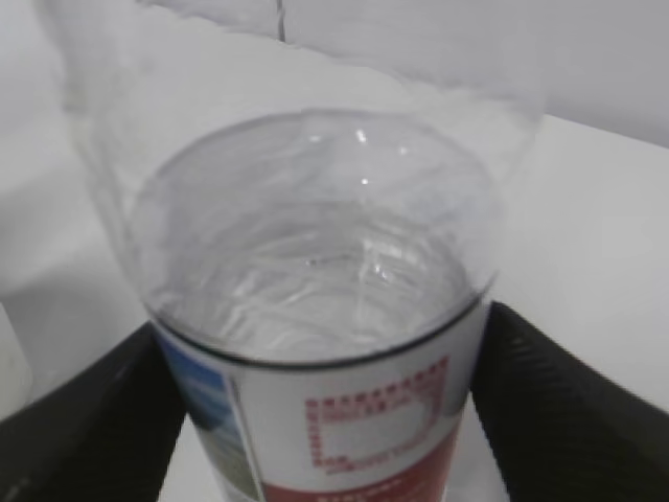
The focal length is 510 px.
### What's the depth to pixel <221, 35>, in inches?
about 19.7in

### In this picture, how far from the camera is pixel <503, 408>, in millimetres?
about 103mm

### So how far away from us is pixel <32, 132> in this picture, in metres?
about 0.357m

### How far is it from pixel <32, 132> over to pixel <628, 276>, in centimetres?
about 37.5cm

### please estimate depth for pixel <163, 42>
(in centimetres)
about 49.1cm

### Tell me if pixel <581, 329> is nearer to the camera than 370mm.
yes

